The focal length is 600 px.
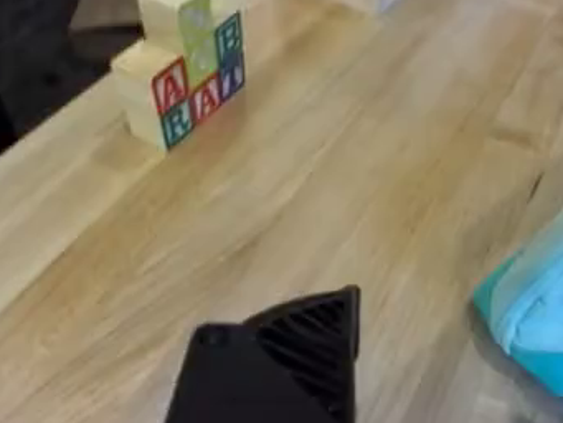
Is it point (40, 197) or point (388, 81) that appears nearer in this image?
point (40, 197)

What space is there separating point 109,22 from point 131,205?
1.804m

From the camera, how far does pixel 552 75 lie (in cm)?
47.8

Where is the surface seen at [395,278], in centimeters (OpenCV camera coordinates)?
(6.7, 3.9, 34.7)

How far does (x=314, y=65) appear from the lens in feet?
1.591

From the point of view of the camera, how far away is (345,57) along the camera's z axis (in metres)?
0.493

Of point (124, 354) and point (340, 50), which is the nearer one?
point (124, 354)

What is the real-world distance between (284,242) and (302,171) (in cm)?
6.3

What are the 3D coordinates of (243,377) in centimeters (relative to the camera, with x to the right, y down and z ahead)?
(-0.8, 3.5, 12.6)

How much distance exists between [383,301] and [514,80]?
24.5 centimetres

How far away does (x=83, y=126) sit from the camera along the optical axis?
43.9 cm

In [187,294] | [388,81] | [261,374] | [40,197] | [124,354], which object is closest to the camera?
[261,374]

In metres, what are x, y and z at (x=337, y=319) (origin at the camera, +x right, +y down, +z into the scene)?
(0.014, 0.027, 0.151)

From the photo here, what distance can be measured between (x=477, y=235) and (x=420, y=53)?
0.194 m

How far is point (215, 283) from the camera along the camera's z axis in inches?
13.72

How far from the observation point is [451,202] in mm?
386

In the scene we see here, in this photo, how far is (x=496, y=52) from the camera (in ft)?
1.635

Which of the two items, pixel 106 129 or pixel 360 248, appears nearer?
pixel 360 248

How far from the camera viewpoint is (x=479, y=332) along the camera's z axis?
321 millimetres

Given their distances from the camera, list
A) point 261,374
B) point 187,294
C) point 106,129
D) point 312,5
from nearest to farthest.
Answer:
point 261,374 < point 187,294 < point 106,129 < point 312,5

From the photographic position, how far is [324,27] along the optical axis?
520mm

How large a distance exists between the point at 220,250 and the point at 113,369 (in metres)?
0.090

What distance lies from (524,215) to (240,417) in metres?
0.313
